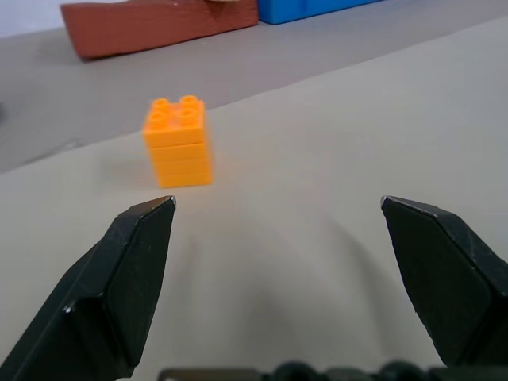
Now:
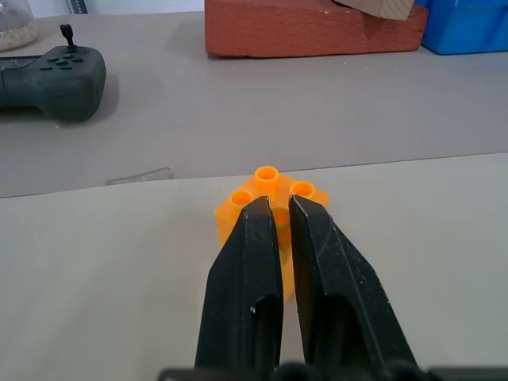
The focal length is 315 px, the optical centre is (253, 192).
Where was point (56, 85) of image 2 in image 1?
out of view
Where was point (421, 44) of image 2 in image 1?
[258, 19]
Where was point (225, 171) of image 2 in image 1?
[125, 133]
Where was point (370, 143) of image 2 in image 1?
[233, 89]
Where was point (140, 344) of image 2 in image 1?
[94, 240]
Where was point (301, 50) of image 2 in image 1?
[164, 39]
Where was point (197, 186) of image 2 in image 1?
[104, 146]
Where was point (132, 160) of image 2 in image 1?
[38, 147]
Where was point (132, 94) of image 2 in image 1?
[16, 104]
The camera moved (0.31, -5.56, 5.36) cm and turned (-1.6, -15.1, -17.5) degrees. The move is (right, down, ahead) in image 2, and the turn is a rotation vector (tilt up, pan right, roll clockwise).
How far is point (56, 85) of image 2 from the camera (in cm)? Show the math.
Same point in image 1: out of view, so can't triangulate
Depth ≈ 21.5 cm
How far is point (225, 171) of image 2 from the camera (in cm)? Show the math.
Same point in image 1: (125, 133)
Lens distortion: small
With the camera's turn undone = (125, 133) rotated by (1.6, 15.1, 17.5) degrees = (236, 106)
Parallax in y = 106 − 171 = -65 px
Pixels from centre = 106 − 192 = -86 px
Depth = (focal length × move down − pixels from centre × move ahead) / parallax = (315 × (-5.56) − (-86) × 5.36) / (-65) = (-1751.4 − (-460.96)) / (-65) = -1290.44 / (-65) = 19.9 cm
